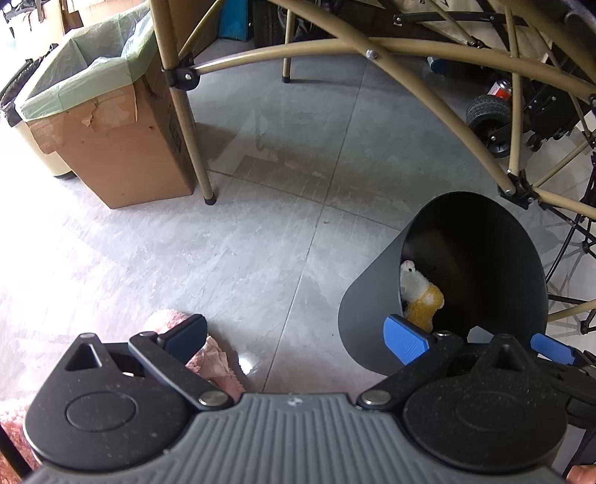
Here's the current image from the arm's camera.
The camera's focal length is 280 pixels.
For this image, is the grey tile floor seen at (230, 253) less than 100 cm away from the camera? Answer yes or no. Yes.
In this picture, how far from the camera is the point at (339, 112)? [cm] 64.4 cm.
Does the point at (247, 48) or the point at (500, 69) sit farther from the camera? The point at (247, 48).
